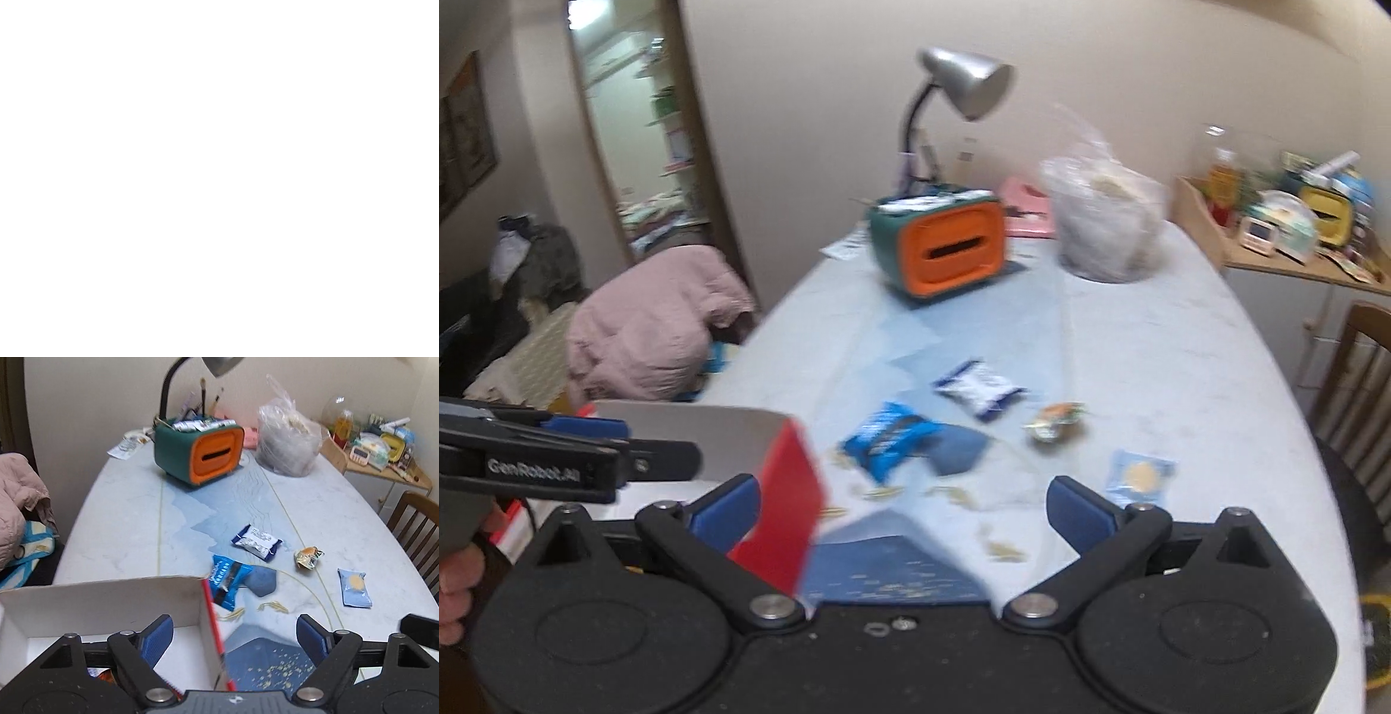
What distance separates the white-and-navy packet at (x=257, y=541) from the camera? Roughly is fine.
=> It's roughly 0.48 meters from the lens.
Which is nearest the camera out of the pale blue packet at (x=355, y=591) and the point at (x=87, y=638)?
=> The point at (x=87, y=638) is nearer.
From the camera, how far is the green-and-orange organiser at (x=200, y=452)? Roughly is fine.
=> Around 0.55 meters.
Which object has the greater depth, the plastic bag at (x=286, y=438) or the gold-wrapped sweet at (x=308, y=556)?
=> The plastic bag sits farther back.
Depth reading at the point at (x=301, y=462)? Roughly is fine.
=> It's 0.72 meters away.
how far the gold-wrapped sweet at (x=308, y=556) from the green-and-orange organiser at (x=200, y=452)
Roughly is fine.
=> Estimated: 0.32 meters.
